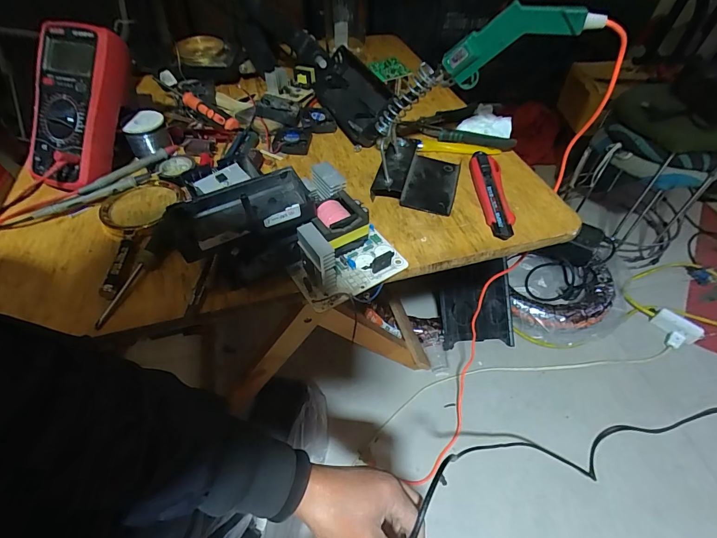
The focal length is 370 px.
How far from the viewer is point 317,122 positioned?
0.55 meters

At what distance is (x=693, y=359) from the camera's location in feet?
2.92

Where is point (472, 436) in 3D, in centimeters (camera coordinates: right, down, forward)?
(24.4, 35.8, 79.4)

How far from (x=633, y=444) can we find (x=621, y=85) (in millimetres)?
953

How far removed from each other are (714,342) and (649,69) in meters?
0.87

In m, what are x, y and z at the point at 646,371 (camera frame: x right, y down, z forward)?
(0.682, 0.243, 0.878)

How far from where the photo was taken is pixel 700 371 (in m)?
0.87

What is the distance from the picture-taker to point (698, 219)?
1221 mm

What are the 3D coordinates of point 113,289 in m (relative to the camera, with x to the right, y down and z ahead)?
(-0.232, 0.020, 0.351)

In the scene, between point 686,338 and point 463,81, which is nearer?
point 463,81

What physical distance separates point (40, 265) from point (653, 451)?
1076 millimetres

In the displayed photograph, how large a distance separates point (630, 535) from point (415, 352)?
0.50 metres

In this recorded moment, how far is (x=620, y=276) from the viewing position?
1036 mm

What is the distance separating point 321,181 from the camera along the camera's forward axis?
0.40 meters

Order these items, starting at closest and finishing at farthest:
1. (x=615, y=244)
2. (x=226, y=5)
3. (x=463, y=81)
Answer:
(x=463, y=81)
(x=226, y=5)
(x=615, y=244)

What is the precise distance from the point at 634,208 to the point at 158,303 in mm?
1175

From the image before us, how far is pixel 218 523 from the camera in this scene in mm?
548

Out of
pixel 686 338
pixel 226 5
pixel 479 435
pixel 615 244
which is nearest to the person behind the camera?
pixel 226 5

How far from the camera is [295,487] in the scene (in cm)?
33.3

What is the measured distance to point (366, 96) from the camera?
535 millimetres

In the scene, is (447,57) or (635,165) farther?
(635,165)

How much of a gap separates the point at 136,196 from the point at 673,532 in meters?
1.05

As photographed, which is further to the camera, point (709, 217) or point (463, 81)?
point (709, 217)
